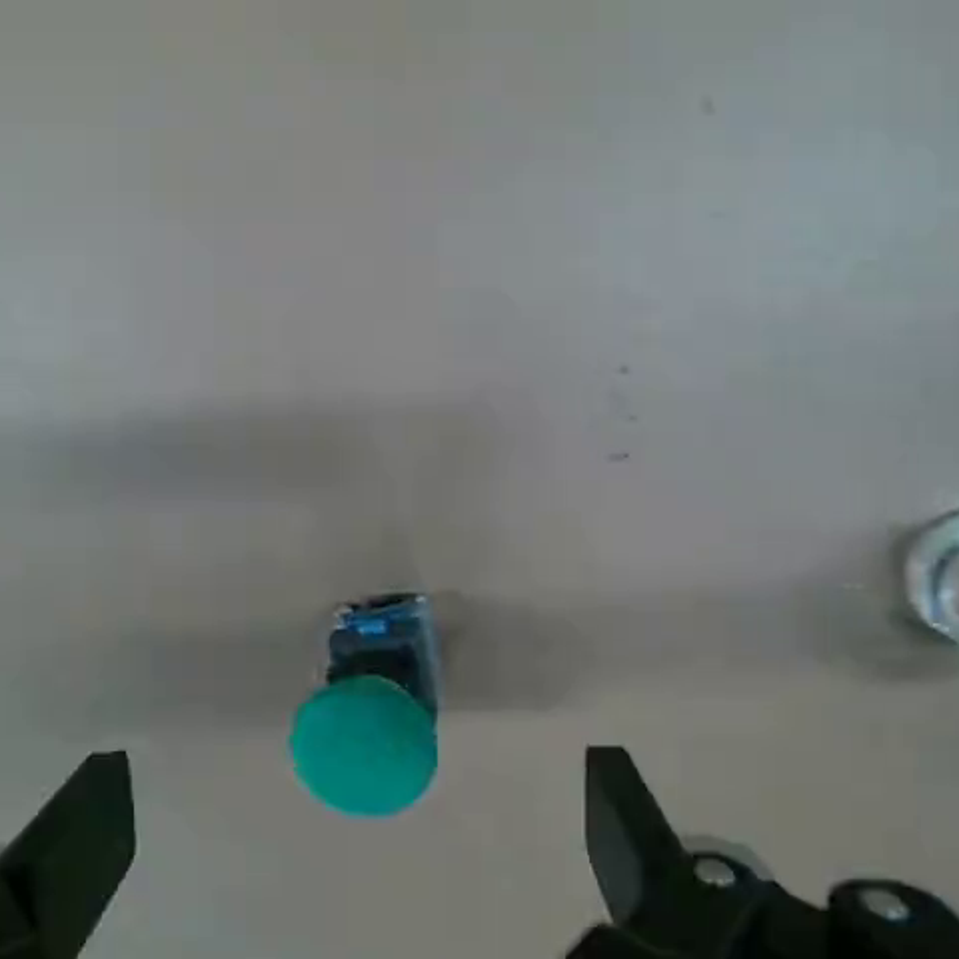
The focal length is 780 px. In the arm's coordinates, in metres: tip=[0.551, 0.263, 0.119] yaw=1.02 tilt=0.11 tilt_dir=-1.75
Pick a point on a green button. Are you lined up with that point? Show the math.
Green button: at (364, 744)
Going straight down, the gripper lands at: (417, 591)
Error right in the picture ≈ -0.007 m
Error up in the picture ≈ -0.021 m
Picture right, in the arm's axes = (cos(yaw), sin(yaw)) = (cos(1.02), sin(1.02)) = (0.523, 0.852)
Picture up, in the arm's axes = (-sin(yaw), cos(yaw)) = (-0.852, 0.523)
Move = error right · picture right + error up · picture up = -0.007 · (0.523, 0.852) + (-0.021) · (-0.852, 0.523) = (0.014, -0.017) m
Goal = tip + move = (0.551, 0.263) + (0.014, -0.017) = (0.565, 0.246) m
Distance to move = √(0.014² + (-0.017)²) = 0.022 m
Lined up (within 0.02 m)? 0.022 ≥ 0.02, so no
